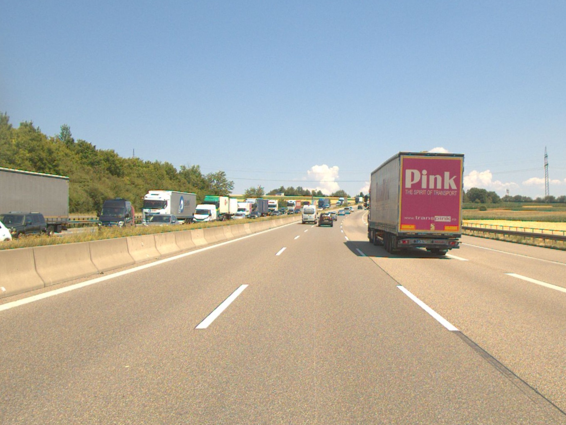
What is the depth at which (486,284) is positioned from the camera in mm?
16130

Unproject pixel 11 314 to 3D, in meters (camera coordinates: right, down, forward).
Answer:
(-4.20, 1.50, 10.75)

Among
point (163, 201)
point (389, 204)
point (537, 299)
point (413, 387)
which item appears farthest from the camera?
point (163, 201)

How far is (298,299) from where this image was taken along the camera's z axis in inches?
507

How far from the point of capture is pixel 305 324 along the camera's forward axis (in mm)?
9858

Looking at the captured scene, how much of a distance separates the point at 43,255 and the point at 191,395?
1018cm

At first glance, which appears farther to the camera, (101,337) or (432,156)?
(432,156)

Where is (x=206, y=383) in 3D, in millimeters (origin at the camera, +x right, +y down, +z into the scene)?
(-707, 1517, 6337)

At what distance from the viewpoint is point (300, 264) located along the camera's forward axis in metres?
22.3

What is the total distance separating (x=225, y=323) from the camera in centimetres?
981

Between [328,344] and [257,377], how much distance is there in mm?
1932

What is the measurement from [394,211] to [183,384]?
2261cm

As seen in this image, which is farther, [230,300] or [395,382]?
[230,300]

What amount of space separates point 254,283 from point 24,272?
4.92m

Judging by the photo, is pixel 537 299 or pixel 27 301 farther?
pixel 537 299

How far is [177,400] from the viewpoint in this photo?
5.78 m

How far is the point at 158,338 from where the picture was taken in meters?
8.62

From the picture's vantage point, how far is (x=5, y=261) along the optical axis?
13264 mm

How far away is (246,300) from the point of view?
12.7m

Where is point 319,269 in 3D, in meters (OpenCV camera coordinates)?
(1.10, 1.62, 20.19)

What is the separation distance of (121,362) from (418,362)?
10.4ft

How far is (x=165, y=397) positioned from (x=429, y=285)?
10.7 m

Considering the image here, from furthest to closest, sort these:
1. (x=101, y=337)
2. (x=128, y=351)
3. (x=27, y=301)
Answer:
(x=27, y=301) → (x=101, y=337) → (x=128, y=351)
